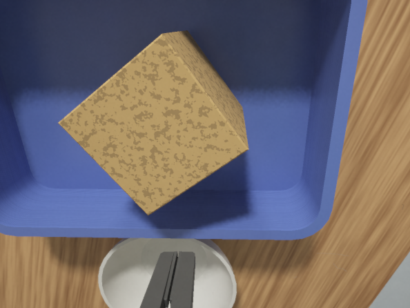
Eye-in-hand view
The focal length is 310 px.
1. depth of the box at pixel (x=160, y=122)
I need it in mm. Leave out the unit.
148
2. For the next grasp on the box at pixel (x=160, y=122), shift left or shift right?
left
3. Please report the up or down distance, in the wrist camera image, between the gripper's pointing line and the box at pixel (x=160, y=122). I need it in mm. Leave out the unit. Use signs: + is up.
35
